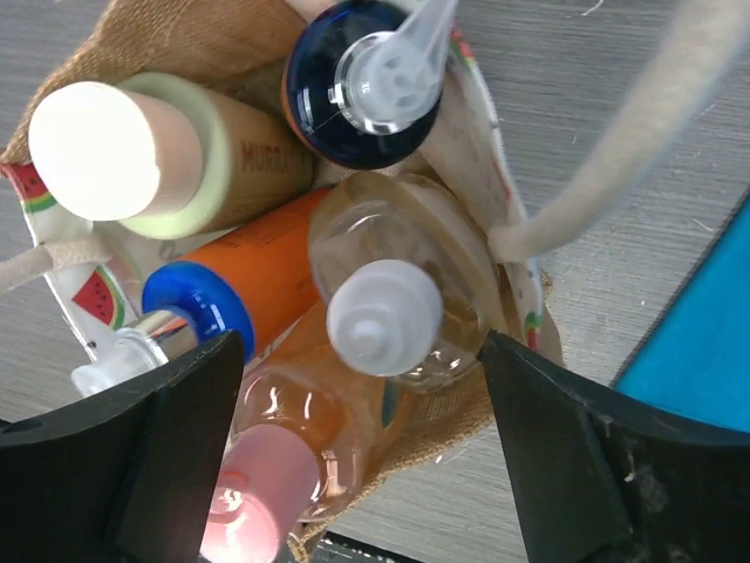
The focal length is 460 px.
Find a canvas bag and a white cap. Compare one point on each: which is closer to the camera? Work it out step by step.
Canvas bag: at (227, 46), depth ≈ 20.9 cm
White cap: at (383, 319), depth ≈ 11.6 cm
Comparison: 11.6 < 20.9
Closer: white cap
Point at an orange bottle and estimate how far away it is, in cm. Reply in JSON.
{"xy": [316, 425], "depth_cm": 14.8}
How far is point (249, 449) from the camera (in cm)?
13.2
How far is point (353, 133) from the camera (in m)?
0.156
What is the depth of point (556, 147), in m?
0.266
